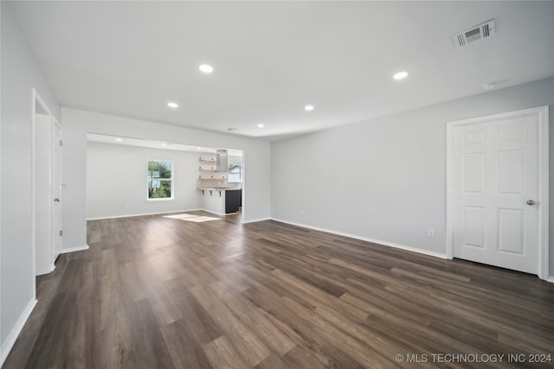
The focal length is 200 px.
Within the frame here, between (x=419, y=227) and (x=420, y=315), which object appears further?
(x=419, y=227)

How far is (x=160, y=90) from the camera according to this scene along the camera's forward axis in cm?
281

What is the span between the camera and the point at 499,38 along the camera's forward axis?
1.77 metres

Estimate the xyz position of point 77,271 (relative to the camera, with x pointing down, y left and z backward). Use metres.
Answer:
(1.18, 2.70, -2.71)

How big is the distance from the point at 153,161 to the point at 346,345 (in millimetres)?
8145

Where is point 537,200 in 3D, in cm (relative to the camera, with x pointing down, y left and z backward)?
(21, -331, -254)

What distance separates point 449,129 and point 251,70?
10.3ft

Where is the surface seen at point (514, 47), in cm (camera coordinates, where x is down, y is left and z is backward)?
(-130, -226, -190)

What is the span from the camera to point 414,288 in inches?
90.7

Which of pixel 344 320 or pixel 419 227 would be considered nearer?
pixel 344 320

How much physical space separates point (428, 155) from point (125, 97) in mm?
4936

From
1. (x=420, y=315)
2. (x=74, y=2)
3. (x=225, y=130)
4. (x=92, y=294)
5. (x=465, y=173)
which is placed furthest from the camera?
(x=225, y=130)

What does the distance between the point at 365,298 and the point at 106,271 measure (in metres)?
3.28

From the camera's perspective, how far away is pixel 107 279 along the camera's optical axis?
248cm

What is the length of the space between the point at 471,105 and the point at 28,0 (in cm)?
492

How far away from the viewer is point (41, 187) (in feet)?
8.71

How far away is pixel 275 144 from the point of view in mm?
6328

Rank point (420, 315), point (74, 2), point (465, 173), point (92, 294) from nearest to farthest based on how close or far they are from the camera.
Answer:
point (74, 2) < point (420, 315) < point (92, 294) < point (465, 173)

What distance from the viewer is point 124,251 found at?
11.4 ft

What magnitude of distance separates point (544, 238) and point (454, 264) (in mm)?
986

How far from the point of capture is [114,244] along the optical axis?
3.90 m

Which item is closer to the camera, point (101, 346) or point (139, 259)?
point (101, 346)

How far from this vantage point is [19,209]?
1644 millimetres
